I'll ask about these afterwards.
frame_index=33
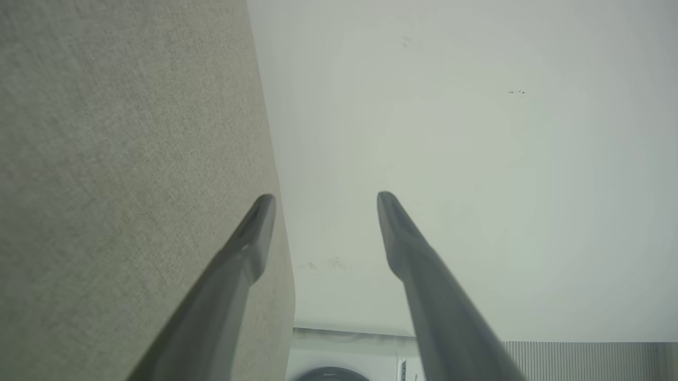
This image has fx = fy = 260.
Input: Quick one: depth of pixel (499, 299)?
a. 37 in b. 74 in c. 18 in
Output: a
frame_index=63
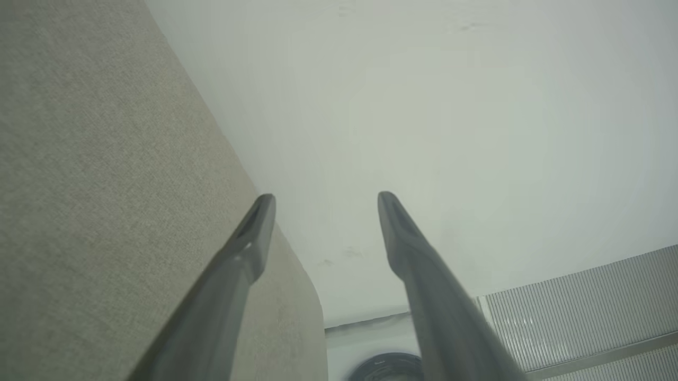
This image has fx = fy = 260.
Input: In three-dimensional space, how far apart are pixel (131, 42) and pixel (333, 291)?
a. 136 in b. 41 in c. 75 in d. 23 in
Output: b
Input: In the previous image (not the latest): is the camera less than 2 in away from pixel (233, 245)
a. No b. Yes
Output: a
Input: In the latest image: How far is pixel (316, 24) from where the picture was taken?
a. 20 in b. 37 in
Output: a
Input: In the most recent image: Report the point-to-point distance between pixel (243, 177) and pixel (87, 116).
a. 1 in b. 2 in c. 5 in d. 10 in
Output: d
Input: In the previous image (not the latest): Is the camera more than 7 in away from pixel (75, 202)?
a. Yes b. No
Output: b
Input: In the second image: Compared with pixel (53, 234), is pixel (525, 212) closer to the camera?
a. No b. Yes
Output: a
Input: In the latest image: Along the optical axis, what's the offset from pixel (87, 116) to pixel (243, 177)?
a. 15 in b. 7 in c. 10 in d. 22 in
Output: c
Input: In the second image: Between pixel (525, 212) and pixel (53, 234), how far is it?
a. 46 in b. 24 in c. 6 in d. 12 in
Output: a
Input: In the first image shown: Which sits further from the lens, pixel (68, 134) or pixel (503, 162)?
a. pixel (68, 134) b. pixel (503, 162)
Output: b
